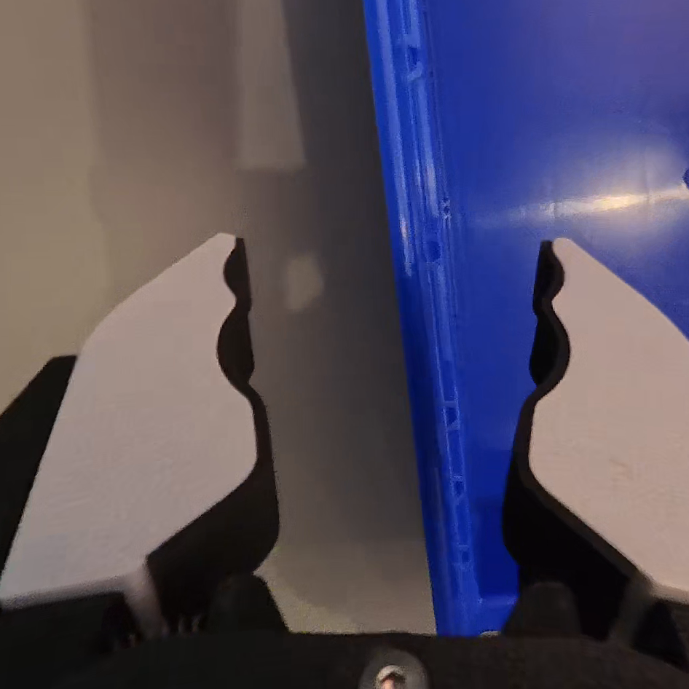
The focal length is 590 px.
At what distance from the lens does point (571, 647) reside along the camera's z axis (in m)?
0.054

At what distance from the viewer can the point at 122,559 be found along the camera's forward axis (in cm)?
6.8

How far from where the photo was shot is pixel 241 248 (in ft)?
0.392

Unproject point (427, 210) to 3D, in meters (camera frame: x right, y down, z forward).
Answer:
(0.023, -0.037, 0.149)

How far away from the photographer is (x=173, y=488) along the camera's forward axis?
0.245 feet

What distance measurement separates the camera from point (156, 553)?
68 millimetres

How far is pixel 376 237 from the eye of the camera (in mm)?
222

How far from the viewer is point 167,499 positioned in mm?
74

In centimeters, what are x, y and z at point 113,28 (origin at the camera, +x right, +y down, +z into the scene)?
(-8.1, -11.5, 20.6)

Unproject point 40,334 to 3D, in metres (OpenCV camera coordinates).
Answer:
(-0.122, -0.008, 0.255)

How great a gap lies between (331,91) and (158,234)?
87 millimetres

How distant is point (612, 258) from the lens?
0.698 ft

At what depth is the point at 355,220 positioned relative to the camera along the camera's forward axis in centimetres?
22.1
